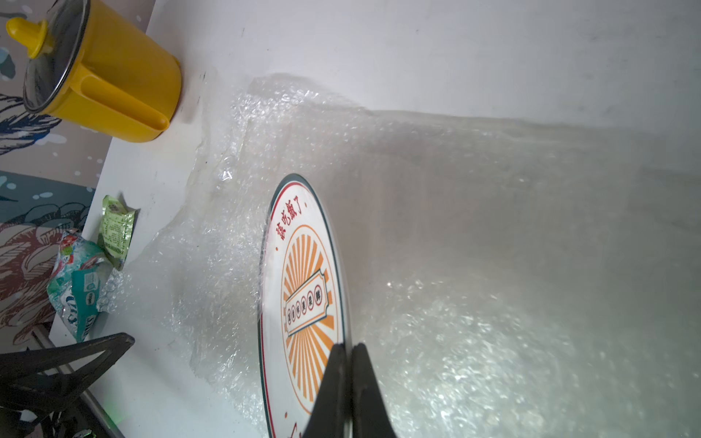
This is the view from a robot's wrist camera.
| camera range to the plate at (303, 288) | 16.1 cm |
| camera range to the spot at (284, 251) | 19.8 cm |
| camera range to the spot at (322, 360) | 13.0 cm |
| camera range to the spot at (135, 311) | 36.0 cm |
